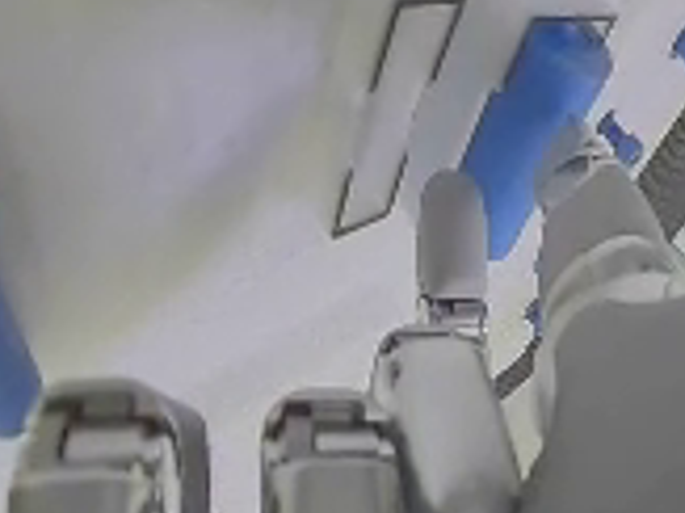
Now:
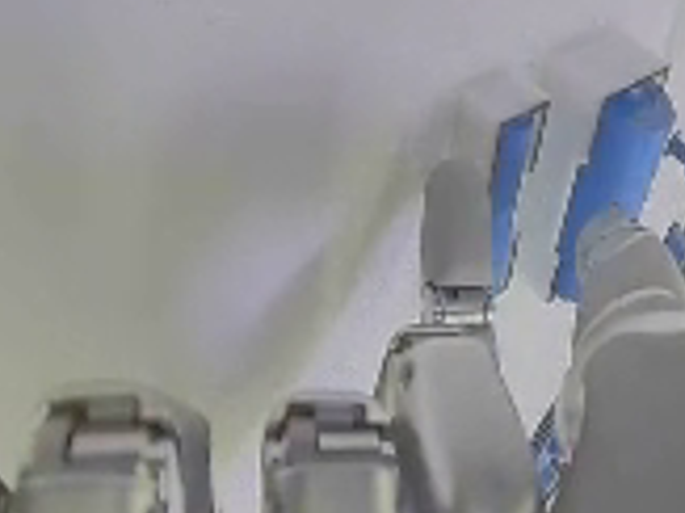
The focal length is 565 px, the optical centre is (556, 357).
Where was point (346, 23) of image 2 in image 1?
out of view
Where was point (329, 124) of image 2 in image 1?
out of view
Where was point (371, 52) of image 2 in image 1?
out of view
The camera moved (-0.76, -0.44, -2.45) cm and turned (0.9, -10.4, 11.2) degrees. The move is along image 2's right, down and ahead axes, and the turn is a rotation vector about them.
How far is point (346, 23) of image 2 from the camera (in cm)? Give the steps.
In image 1: out of view, so can't triangulate
Estimated depth ≈ 9.1 cm
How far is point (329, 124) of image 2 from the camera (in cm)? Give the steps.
In image 1: out of view, so can't triangulate
Estimated depth ≈ 10.0 cm
